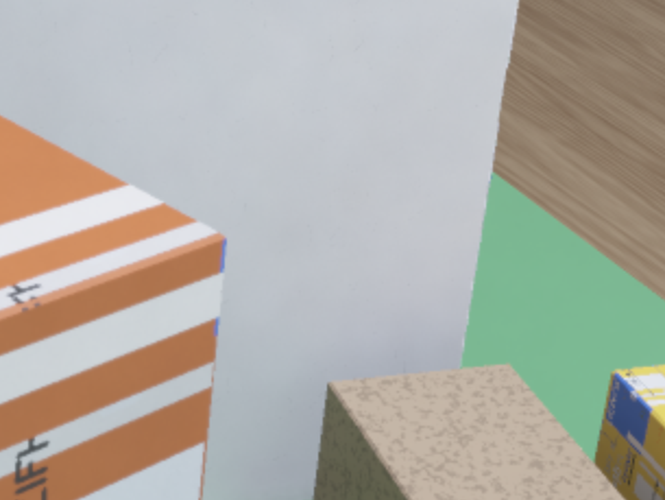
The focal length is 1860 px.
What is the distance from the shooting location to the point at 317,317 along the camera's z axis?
0.549 meters

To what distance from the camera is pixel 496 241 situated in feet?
2.493

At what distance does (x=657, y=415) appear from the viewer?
1.676 feet

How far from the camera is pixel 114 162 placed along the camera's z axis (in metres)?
0.501

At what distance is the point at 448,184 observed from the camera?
21.44 inches

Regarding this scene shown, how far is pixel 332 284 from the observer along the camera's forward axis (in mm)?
546

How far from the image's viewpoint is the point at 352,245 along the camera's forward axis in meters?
0.542
